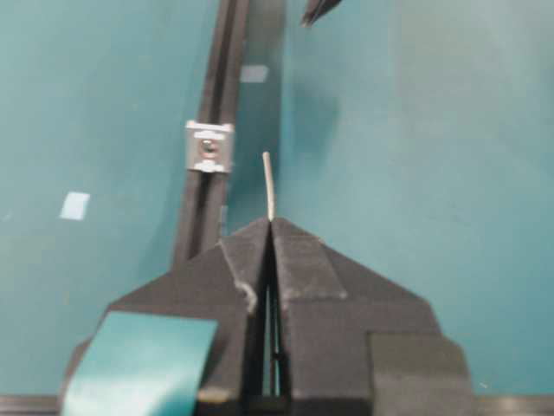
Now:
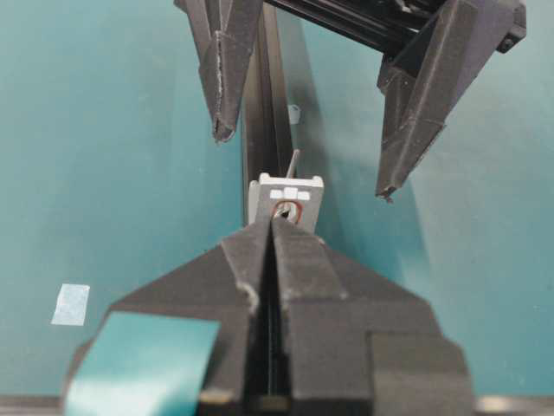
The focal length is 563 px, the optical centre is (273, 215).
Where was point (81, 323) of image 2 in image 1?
[80, 218]
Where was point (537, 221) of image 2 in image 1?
[437, 174]
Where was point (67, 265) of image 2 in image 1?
[75, 181]
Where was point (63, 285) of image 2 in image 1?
[71, 193]
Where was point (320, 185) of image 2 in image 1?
[230, 130]
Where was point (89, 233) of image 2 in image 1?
[92, 161]
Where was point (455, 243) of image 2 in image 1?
[364, 185]
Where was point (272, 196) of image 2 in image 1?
[195, 136]
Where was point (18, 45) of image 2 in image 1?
[57, 21]
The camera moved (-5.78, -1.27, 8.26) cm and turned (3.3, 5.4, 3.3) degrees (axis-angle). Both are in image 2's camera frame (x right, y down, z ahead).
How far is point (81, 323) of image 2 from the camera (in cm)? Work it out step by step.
Match in image 1: (80, 218)
Lens distortion: small
With the camera's turn undone = (80, 218) rotated by (-3.3, -5.4, -3.3) degrees = (19, 264)
Disparity in x = 19 − 81 = -62 px
Pixels from centre = 19 − 273 = -254 px
Depth = (focal length × move right − pixels from centre × move ahead) ÷ disparity = (563 × (-5.78) − (-254) × 8.26) ÷ (-62) = (-3254.14 − (-2098.04)) ÷ (-62) = -1156.1 ÷ (-62) = 18.6 cm
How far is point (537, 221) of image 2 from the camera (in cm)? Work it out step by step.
Match in image 1: (437, 174)
Lens distortion: small
With the camera's turn undone = (437, 174) rotated by (-3.3, -5.4, -3.3) degrees = (379, 199)
Disparity in x = 379 − 537 = -158 px
Pixels from centre = 379 − 273 = 106 px
Depth = (focal length × move right − pixels from centre × move ahead) ÷ disparity = (563 × (-5.78) − 106 × 8.26) ÷ (-158) = (-3254.14 − 875.56) ÷ (-158) = -4129.7 ÷ (-158) = 26.1 cm
